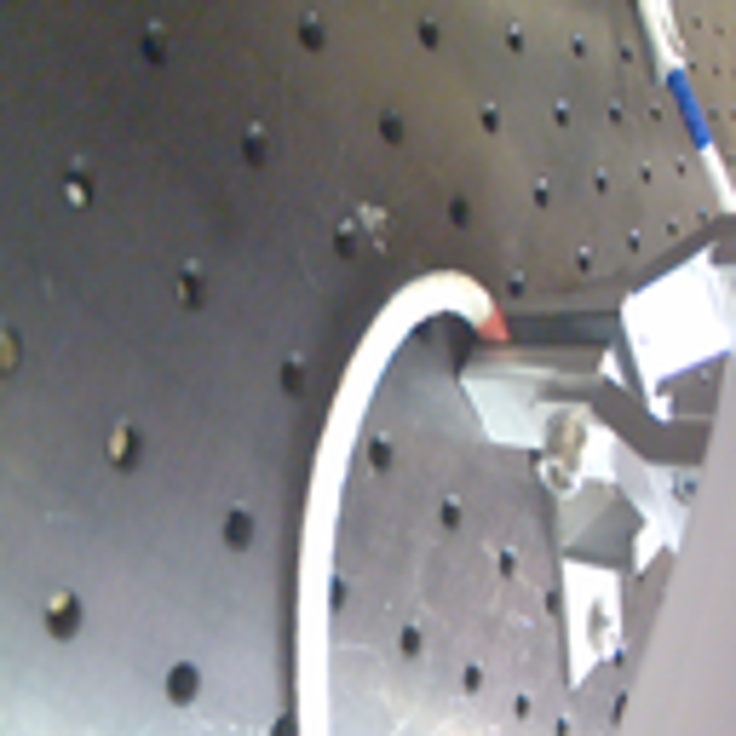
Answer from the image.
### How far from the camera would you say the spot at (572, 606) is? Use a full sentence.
The estimated depth of the spot at (572, 606) from the camera is 6.7 inches.

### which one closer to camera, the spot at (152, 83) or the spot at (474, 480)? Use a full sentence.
Between the spot at (152, 83) and the spot at (474, 480), the lens is nearest to the spot at (152, 83).

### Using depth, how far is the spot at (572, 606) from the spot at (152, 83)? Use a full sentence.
The vector from the spot at (572, 606) to the spot at (152, 83) has a length of 6.0 inches.

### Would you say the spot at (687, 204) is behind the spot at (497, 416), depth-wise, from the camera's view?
Yep.

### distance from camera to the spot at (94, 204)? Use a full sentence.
Seen from the camera, the spot at (94, 204) lies at a depth of 3.8 inches.

